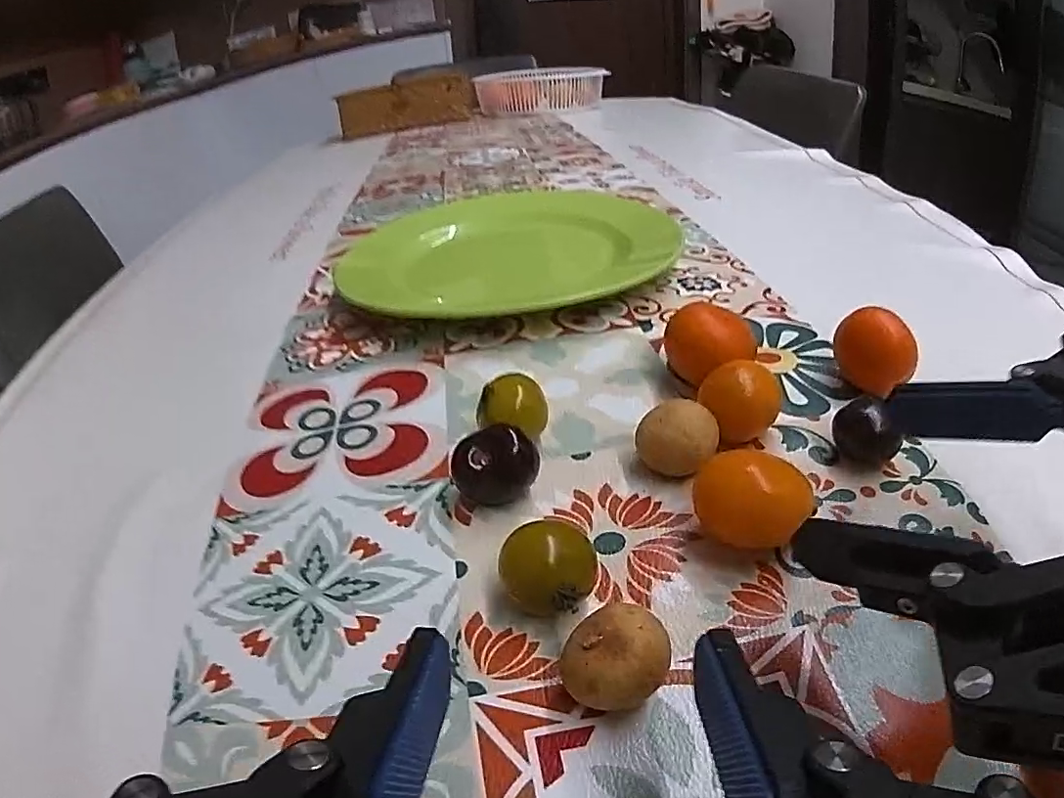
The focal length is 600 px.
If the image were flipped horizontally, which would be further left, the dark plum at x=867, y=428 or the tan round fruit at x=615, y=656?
the dark plum
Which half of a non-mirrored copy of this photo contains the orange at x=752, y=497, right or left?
right
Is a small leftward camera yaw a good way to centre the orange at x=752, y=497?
no
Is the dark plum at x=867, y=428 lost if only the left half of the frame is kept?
yes
